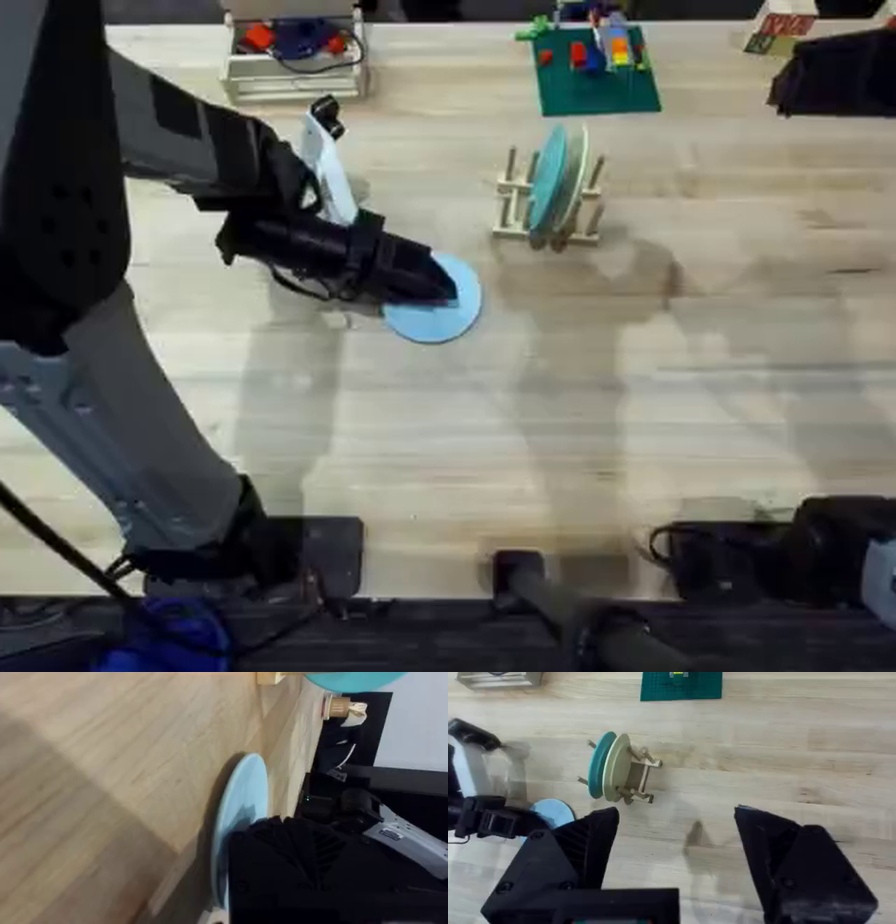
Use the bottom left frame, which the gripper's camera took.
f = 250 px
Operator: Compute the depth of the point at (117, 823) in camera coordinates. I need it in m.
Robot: I'd say 0.083 meters.
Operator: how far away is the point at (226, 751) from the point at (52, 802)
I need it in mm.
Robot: Somewhere around 109 millimeters.
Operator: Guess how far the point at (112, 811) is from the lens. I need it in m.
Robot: The depth is 0.080 meters.
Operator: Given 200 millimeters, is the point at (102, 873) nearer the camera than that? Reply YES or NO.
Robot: YES
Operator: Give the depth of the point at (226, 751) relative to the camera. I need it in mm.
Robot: Its depth is about 157 millimeters.
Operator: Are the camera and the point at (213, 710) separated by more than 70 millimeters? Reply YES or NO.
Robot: YES
